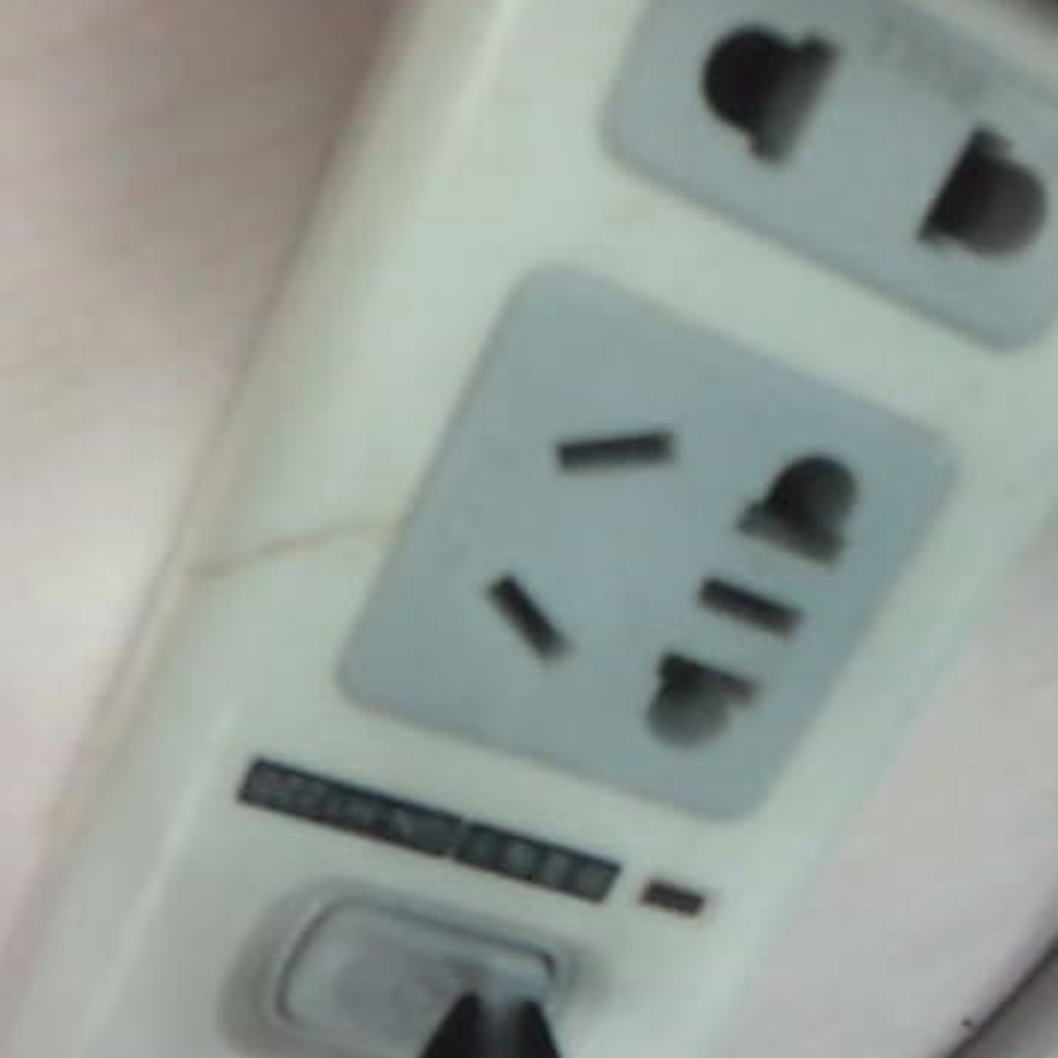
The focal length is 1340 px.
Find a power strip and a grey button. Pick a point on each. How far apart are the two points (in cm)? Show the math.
Power strip: pixel (752, 246), depth ≈ 8.6 cm
Grey button: pixel (376, 970), depth ≈ 10.3 cm
Gap in the image plane ≈ 5.9 cm
Depth gap = 10.3 − 8.6 = 1.7 cm
Distance = √(gap in the image plane² + depth gap²) = √(5.9² + 1.7²) = 6.1 cm
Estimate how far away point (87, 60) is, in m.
0.108
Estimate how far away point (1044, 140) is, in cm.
8.6
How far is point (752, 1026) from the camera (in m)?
0.160
